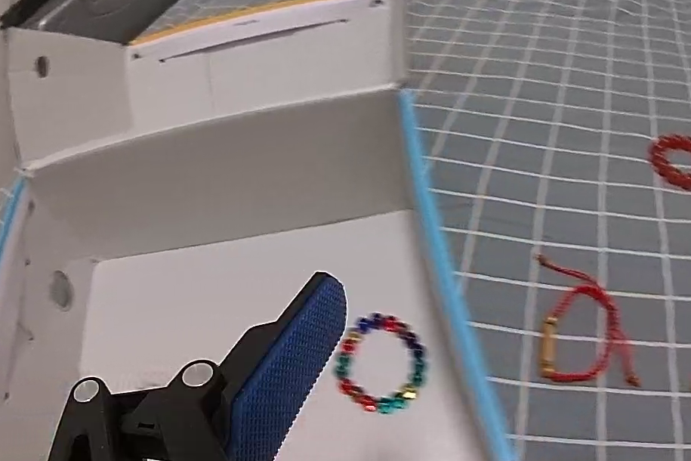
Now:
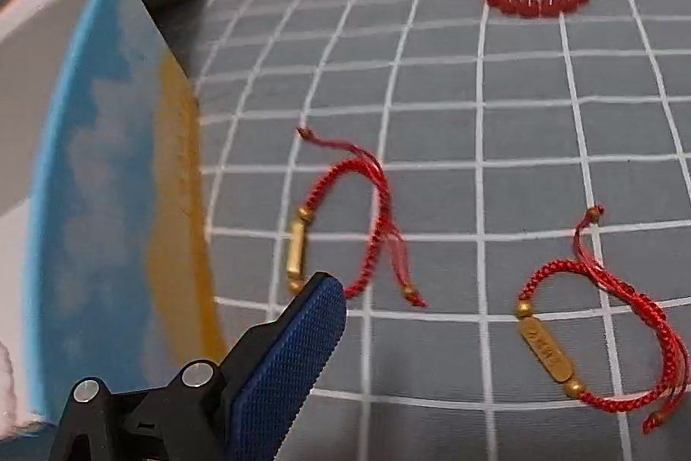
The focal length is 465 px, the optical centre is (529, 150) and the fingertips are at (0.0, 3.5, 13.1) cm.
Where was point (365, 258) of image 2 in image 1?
[600, 354]
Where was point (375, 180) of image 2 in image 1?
[603, 302]
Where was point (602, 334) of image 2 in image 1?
out of view
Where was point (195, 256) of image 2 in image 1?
[456, 341]
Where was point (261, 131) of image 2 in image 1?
[499, 250]
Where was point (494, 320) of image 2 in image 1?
[681, 395]
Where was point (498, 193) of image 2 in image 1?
[681, 318]
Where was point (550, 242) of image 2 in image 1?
out of view
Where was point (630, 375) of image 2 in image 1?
out of view
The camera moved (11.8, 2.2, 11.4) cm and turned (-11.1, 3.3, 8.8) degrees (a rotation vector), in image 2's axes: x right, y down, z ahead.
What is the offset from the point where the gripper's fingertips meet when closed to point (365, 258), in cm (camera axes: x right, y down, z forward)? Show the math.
In image 1: (600, 354)
Lens distortion: too large to triangulate
Depth ≈ 19.0 cm
Right of the camera ≈ -7.2 cm
Down from the camera ≈ 4.7 cm
From the fingertips = (right, down, depth) − fingertips = (-7.2, 4.7, 19.0) − (0.0, 3.5, 13.1) = (-7.2, 1.2, 5.9) cm
Between the fingers? no
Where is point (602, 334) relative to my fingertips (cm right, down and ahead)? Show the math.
In image 1: out of view, so can't triangulate
Depth ≈ 17.4 cm
Right of the camera ≈ 2.9 cm
Down from the camera ≈ 7.4 cm
From the fingertips = (right, down, depth) − fingertips = (2.9, 7.4, 17.4) − (0.0, 3.5, 13.1) = (2.9, 3.9, 4.3) cm
Between the fingers? no
